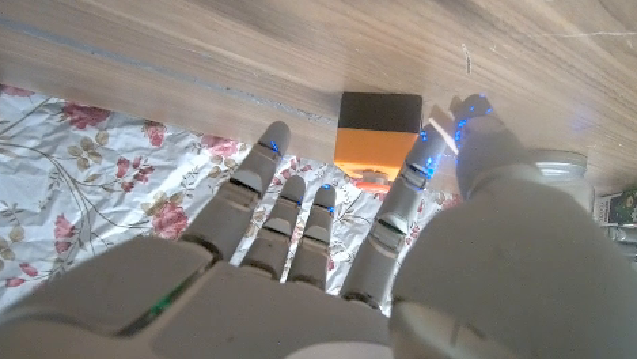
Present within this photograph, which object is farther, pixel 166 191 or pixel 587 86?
pixel 166 191

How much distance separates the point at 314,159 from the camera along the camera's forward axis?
2.065 ft

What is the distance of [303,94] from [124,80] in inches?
8.42

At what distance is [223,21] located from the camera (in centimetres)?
22.3

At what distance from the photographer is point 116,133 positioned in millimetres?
553

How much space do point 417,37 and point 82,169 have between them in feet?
1.839

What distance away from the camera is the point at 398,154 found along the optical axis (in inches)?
10.48

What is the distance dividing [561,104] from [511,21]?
117 mm

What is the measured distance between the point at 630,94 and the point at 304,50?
238 millimetres

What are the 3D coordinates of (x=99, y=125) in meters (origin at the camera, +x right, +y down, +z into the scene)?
(-0.349, -0.076, 0.548)

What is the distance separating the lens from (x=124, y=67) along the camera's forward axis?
340mm

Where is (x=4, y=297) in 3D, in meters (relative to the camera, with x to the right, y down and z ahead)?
(-0.471, 0.169, 0.504)

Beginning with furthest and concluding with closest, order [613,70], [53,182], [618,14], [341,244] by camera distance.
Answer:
[341,244]
[53,182]
[613,70]
[618,14]

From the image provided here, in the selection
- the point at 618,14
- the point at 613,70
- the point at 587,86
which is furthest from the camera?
the point at 587,86

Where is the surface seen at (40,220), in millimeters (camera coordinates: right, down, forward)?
(-426, 64, 519)

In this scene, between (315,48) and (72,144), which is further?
(72,144)

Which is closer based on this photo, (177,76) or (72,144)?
(177,76)

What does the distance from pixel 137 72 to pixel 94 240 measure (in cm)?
32.4

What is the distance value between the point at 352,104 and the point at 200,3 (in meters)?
0.135

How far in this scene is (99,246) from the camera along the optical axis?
53.7cm

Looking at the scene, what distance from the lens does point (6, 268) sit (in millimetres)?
505

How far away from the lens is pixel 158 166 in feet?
1.864

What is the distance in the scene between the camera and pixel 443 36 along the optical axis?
18.7 centimetres
